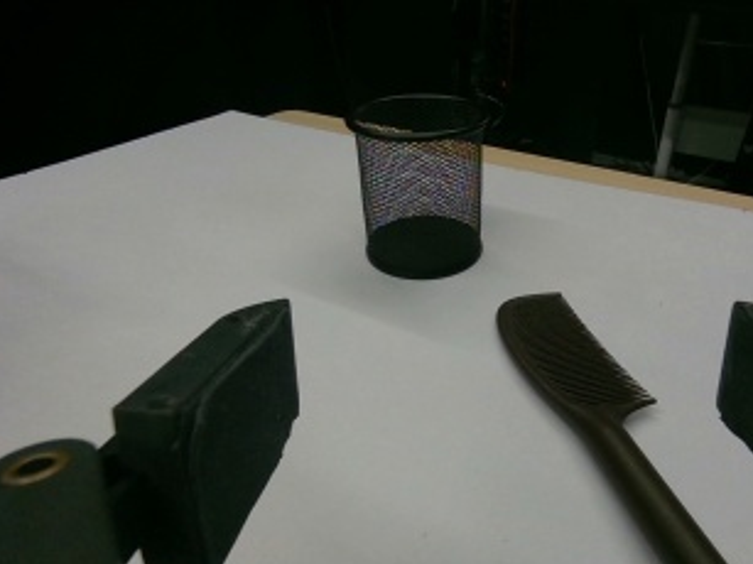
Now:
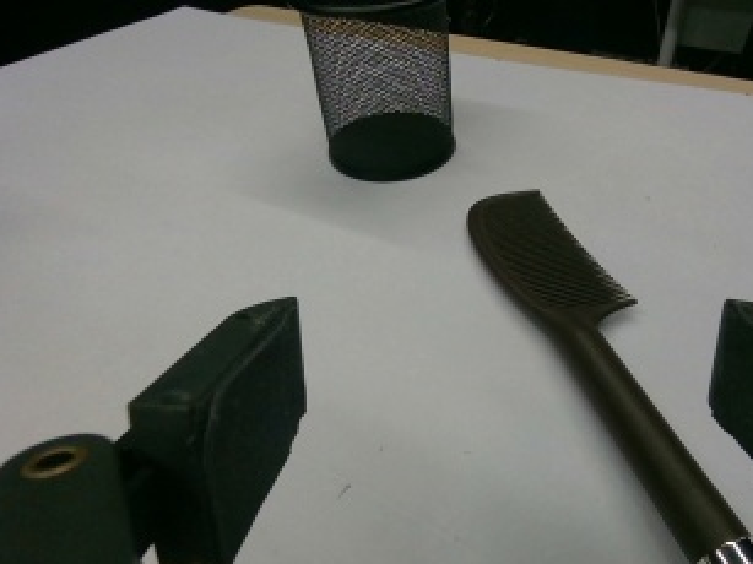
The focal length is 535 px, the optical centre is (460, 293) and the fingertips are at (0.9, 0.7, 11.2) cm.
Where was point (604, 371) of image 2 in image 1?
[631, 467]
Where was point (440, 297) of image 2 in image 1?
[473, 391]
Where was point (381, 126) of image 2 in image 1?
[416, 228]
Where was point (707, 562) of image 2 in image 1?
out of view
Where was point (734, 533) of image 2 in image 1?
out of view
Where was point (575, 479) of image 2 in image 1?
out of view
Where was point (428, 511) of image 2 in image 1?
out of view
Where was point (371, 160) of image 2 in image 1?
[406, 259]
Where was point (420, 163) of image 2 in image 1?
[451, 263]
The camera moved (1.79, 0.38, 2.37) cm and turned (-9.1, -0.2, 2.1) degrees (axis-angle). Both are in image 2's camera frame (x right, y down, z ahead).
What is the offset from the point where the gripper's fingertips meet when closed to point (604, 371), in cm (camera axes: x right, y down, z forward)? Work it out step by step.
Match in image 1: (631, 467)
Lens distortion: small
Without the rotation = (631, 467) rotated by (9.1, 0.2, -2.1) degrees = (631, 371)
Shift in x = 631 − 604 = 27 px
Pixels from centre = 631 − 460 = 171 px
Depth = (focal length × move right − pixels from centre × move ahead) ÷ shift = (535 × 1.79 − 171 × 2.37) ÷ 27 = (957.65 − 405.27) ÷ 27 = 552.38 ÷ 27 = 20.5 cm
Right of the camera = (x − centre x) × depth ÷ focal length = (604 − 460) × 20.5 ÷ 535 = 5.5 cm
Down from the camera = (y − centre y) × depth ÷ focal length = (371 − 293) × 20.5 ÷ 535 = 3.0 cm
From the fingertips = (right, down, depth) − fingertips = (5.5, 3.0, 20.5) − (0.9, 0.7, 11.2) = (4.6, 2.3, 9.3) cm
Would closing now pinch that exact spot? no
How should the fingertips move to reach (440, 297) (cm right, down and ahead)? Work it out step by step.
Match in image 1: (473, 391)
Lens distortion: small
Without the rotation = (473, 391) rotated by (9.1, 0.2, -2.1) degrees = (477, 304)
Shift in x = 477 − 440 = 37 px
Pixels from centre = 477 − 460 = 17 px
Depth = (focal length × move right − pixels from centre × move ahead) ÷ shift = (535 × 1.79 − 17 × 2.37) ÷ 37 = (957.65 − 40.29) ÷ 37 = 917.36 ÷ 37 = 24.8 cm
Right of the camera = (x − centre x) × depth ÷ focal length = (440 − 460) × 24.8 ÷ 535 = -0.9 cm
Down from the camera = (y − centre y) × depth ÷ focal length = (297 − 293) × 24.8 ÷ 535 = 0.2 cm
From the fingertips = (right, down, depth) − fingertips = (-0.9, 0.2, 24.8) − (0.9, 0.7, 11.2) = (-1.8, -0.5, 13.6) cm
Would closing now pinch that exact spot? no
